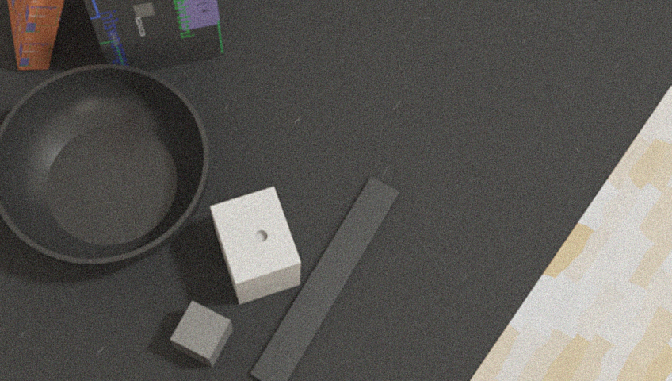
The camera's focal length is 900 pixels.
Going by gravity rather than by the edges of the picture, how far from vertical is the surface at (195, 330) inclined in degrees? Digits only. 90
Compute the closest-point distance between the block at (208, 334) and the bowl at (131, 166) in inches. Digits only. 2
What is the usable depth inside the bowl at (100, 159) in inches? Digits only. 2
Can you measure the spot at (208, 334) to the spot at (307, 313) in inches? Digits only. 3
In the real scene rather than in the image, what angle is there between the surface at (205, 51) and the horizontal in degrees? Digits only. 90
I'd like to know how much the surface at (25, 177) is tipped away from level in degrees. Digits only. 46
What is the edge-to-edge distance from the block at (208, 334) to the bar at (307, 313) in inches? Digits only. 1
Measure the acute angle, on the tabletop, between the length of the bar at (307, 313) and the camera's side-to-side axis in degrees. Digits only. 60
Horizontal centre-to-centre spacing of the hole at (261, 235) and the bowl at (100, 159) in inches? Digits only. 5
